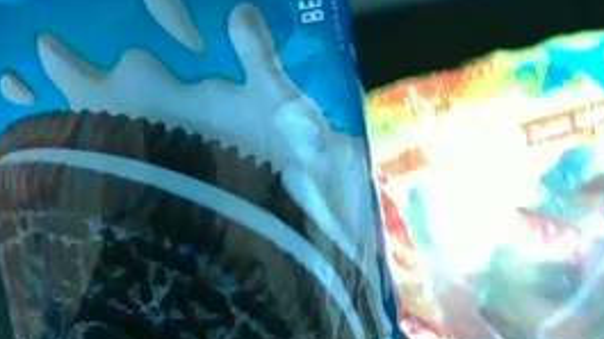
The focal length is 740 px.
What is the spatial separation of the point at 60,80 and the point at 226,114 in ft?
0.05

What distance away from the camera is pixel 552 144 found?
20.8 cm

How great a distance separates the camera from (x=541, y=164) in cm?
20.8

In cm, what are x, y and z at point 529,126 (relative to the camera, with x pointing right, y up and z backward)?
(5.9, 1.2, -20.4)

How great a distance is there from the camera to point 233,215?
6.4 centimetres

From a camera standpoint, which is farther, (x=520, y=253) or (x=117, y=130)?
(x=520, y=253)

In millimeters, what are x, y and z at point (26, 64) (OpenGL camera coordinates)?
(-25, 10, -65)

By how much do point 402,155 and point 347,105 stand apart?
130mm

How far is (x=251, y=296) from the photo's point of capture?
65 mm

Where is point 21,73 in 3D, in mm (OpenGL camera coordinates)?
(-26, 9, -65)

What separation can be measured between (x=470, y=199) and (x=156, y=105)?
153 millimetres

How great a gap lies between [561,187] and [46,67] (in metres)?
0.17

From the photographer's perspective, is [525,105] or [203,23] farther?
[525,105]

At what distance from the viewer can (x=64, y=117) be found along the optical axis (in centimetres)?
6.4

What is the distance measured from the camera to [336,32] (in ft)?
0.23

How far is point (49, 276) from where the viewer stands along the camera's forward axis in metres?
0.07

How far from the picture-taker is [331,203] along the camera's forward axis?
67 millimetres

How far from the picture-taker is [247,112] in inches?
2.54

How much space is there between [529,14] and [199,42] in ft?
0.60

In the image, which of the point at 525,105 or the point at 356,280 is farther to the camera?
the point at 525,105
